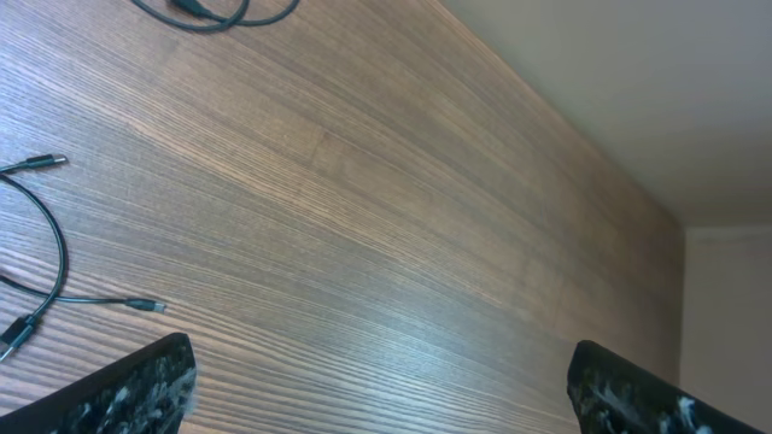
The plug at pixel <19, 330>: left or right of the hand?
Left.

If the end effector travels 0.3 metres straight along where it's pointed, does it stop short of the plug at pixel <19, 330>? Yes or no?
No.

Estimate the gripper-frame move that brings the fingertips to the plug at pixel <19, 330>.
Left 0.268 metres, down 0.127 metres, forward 0.147 metres.

